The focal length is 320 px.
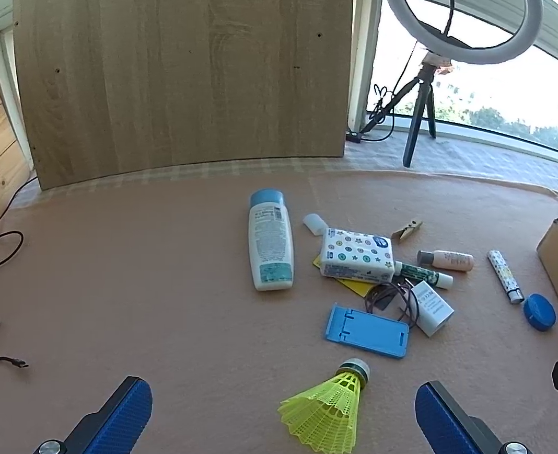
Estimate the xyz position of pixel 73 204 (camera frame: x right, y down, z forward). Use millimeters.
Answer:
(-330, -51, 445)

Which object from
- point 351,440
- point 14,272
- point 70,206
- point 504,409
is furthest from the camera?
point 70,206

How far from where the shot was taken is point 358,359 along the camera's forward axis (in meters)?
0.24

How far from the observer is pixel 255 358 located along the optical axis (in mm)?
262

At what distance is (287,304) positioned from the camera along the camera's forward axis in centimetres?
30.8

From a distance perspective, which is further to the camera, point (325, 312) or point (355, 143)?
point (355, 143)

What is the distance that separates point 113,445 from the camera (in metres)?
0.07

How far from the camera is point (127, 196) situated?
17.67 inches

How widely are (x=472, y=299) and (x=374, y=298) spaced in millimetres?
124

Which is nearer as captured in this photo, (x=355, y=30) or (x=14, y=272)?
(x=14, y=272)

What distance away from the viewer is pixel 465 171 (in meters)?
0.55

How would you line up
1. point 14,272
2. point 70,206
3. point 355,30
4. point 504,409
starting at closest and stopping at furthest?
point 504,409 < point 14,272 < point 70,206 < point 355,30

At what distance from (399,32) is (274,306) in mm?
566

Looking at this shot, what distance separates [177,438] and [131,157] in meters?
0.43

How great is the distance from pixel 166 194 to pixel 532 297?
0.51 meters

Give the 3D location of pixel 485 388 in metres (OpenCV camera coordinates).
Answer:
(0.200, 0.145, 0.232)

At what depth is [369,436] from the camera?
20.8cm

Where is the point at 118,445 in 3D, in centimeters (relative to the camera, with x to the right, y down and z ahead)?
(-4.9, 6.2, 7.0)

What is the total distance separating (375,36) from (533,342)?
21.49 inches

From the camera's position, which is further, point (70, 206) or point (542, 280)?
point (70, 206)

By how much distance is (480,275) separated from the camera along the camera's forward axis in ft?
1.12

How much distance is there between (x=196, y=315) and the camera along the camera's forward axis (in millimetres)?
295

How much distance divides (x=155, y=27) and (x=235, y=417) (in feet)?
1.67
